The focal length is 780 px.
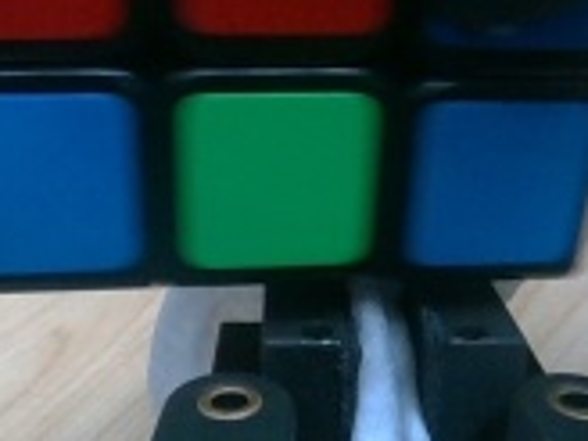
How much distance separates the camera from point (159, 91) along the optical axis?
0.050 meters

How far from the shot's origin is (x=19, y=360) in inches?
9.27

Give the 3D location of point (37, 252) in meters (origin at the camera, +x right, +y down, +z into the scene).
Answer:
(-0.018, 0.002, 0.054)

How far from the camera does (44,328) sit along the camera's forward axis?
24.7 cm

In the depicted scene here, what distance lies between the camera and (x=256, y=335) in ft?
0.360

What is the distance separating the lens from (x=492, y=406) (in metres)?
0.091

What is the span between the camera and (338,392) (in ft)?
0.303

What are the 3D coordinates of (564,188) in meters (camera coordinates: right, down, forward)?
(0.020, -0.002, 0.057)

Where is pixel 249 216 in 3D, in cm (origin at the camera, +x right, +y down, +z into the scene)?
(-0.3, 0.0, 5.5)

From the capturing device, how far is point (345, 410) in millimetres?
94

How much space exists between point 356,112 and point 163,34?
1.4cm

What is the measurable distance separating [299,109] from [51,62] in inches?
0.63

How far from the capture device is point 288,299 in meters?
0.102

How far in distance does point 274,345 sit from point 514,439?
0.095ft

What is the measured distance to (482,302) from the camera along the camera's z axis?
0.099m

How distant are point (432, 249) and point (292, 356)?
38 millimetres

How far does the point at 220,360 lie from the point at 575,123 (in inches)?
2.54
